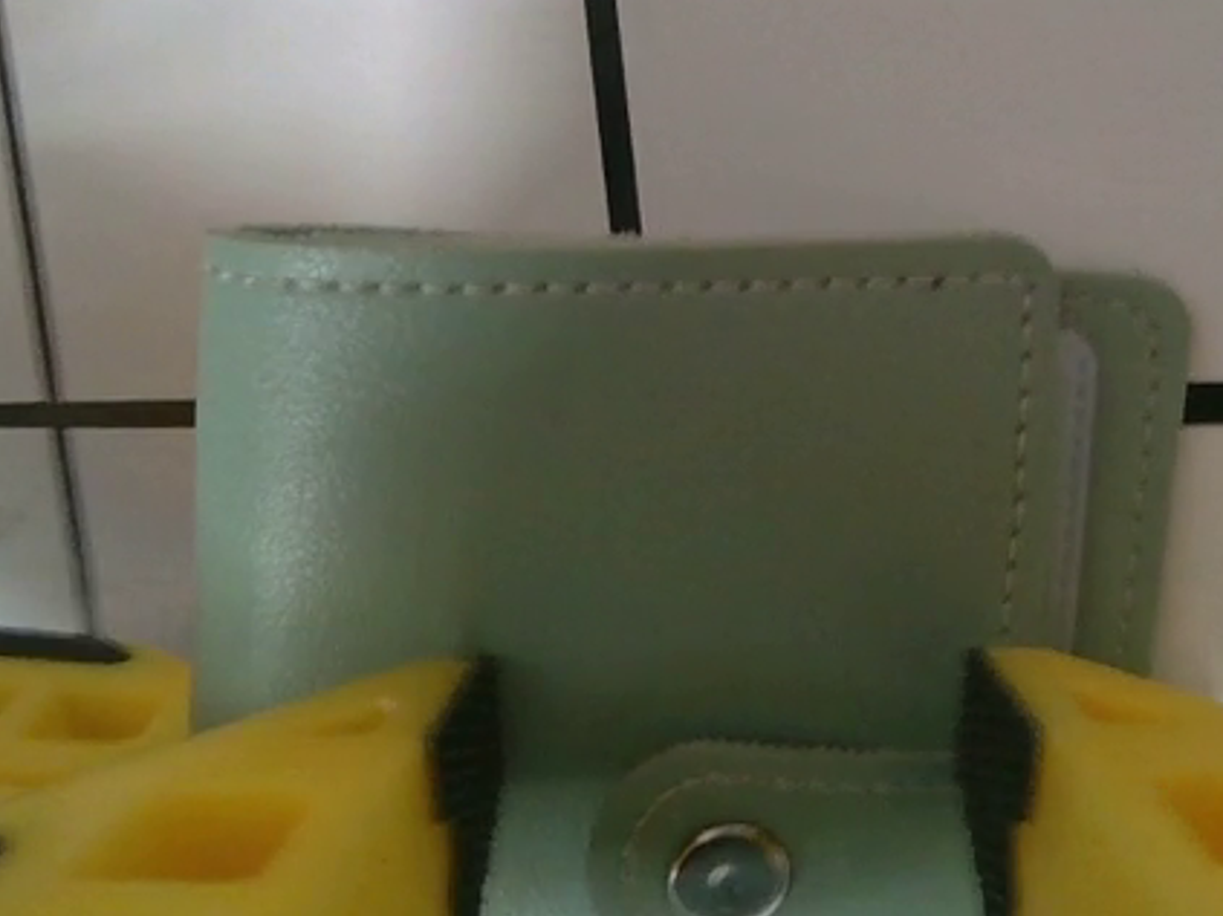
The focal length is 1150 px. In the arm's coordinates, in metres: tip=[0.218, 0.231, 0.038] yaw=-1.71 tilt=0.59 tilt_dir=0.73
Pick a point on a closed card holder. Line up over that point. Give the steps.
Closed card holder: pixel (620, 455)
Spot straight below the gripper: (729, 713)
Error right in the image ≈ -0.006 m
Error up in the image ≈ 0.022 m
Image right, in the arm's axes = (cos(yaw), sin(yaw)) = (cos(-1.71), sin(-1.71)) = (-0.139, -0.990)
Image up, in the arm's axes = (-sin(yaw), cos(yaw)) = (0.990, -0.139)
Move = error right × image right + error up × image up = -0.006 × (-0.139, -0.990) + 0.022 × (0.990, -0.139) = (0.023, 0.003) m
New position = tip + move = (0.218, 0.231) + (0.023, 0.003) = (0.241, 0.234) m
Length of the move = √(0.023² + 0.003²) = 0.023 m
Already lined up (within 0.02 m)? 0.023 ≥ 0.02, so no
